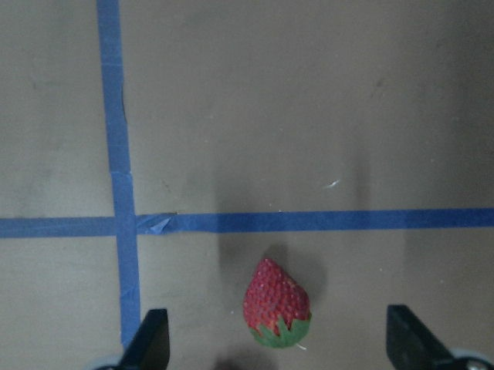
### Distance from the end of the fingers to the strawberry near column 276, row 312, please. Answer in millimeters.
4 millimeters

